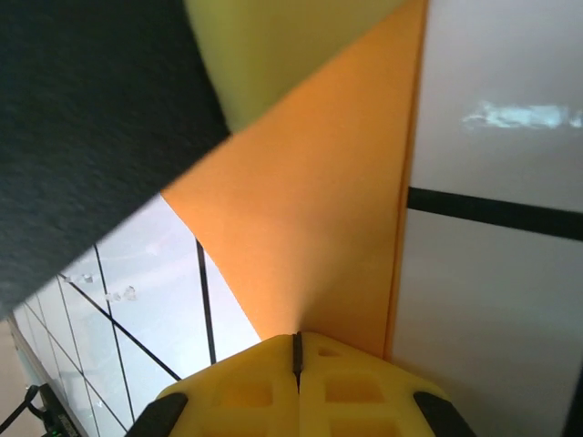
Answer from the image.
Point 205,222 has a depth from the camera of 11.2 cm.
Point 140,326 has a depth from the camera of 17.6 cm.
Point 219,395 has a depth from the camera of 6.7 cm.
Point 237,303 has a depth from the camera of 11.2 cm.
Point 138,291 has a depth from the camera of 16.7 cm.
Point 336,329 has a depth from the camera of 8.6 cm.
